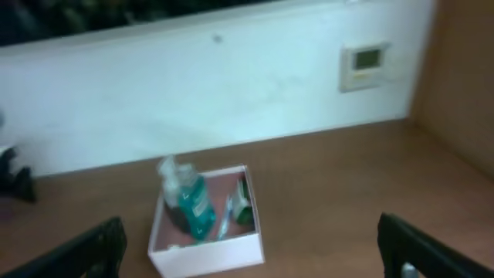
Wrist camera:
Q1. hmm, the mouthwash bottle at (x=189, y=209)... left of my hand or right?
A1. Left

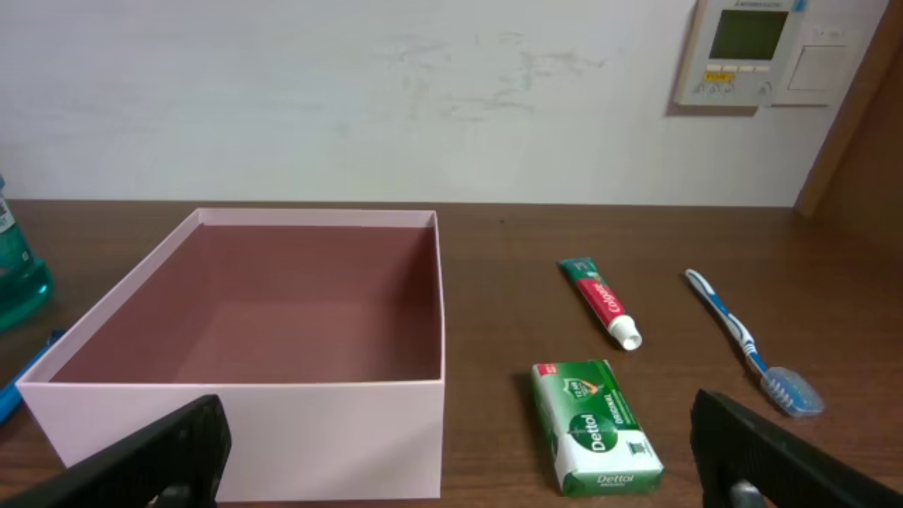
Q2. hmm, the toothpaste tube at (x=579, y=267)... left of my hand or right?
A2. Right

